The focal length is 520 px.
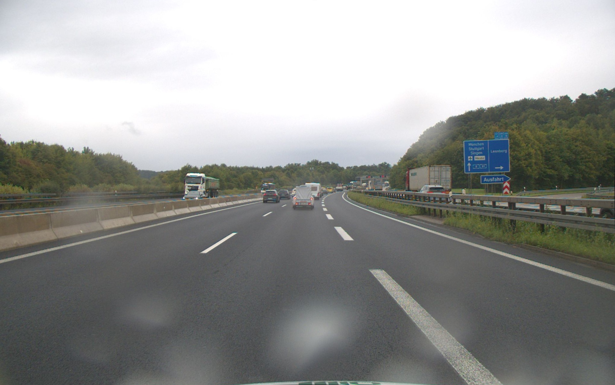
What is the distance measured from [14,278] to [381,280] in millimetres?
6357

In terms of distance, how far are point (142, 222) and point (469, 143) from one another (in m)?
54.1

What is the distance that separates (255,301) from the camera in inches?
283

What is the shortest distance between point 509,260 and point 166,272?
24.6 feet

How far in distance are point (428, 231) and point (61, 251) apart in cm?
1275

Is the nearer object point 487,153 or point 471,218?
point 471,218

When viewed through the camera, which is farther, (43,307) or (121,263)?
(121,263)

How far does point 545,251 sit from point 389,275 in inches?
252

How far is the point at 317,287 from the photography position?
8.38 metres

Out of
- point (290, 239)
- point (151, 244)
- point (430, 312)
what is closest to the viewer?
point (430, 312)

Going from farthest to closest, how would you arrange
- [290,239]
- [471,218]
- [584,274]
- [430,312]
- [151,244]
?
[471,218], [290,239], [151,244], [584,274], [430,312]

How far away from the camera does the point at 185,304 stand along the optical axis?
23.0ft

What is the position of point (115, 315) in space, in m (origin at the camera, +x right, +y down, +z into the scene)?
(-2.39, 1.46, 6.28)

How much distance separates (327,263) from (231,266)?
2022mm

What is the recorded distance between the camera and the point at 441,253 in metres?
12.8

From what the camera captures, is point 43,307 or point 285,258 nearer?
point 43,307

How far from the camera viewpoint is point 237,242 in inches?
604

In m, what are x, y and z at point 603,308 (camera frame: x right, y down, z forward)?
(3.88, 1.52, 6.90)

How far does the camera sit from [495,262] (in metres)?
11.4

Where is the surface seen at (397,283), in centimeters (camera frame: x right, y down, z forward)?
(141, 149, 859)

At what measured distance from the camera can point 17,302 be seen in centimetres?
698

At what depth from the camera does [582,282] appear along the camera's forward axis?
8969 millimetres

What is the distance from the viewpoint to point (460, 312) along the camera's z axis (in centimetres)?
663
